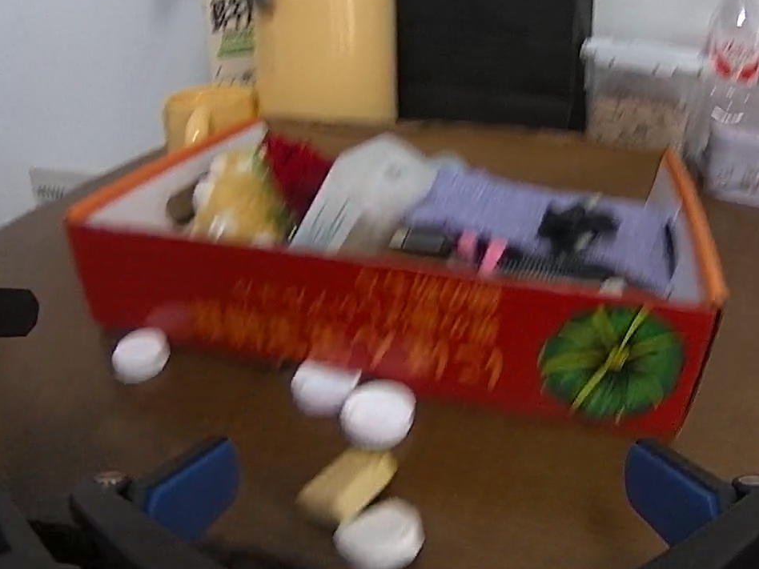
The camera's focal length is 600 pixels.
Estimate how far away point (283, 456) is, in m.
0.239
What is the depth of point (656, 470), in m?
0.115
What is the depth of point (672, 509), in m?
0.106
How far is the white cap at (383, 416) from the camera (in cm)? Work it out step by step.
Physical size ≈ 3.1 cm
Endpoints: (340, 416), (413, 416)
Apparent size = 413 − 340 = 73 px
Distance = focal length × physical size / apparent size = 600 × 3.1 / 73 = 25.5 cm
